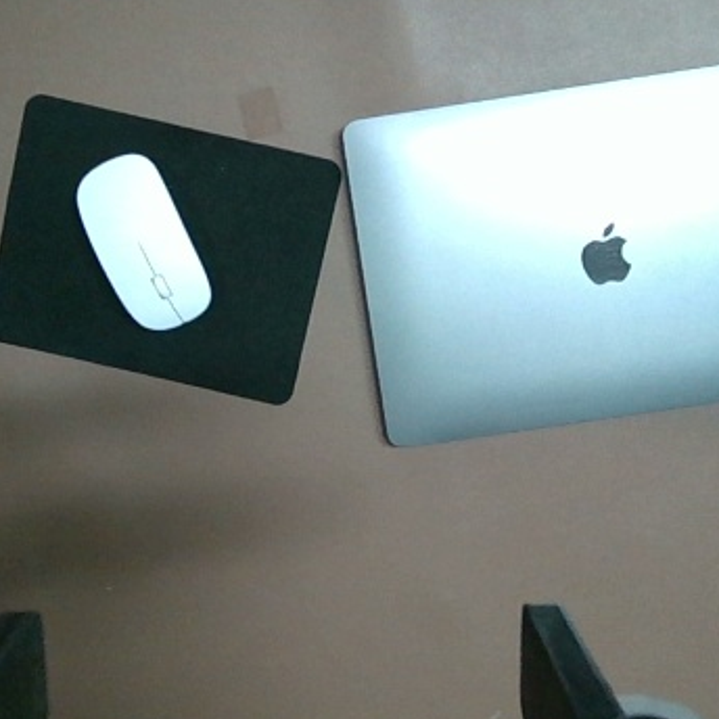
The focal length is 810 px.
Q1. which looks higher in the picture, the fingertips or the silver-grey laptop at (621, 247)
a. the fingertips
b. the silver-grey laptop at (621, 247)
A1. b.

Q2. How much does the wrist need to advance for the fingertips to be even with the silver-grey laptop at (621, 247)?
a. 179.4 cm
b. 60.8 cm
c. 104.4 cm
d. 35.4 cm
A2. d.

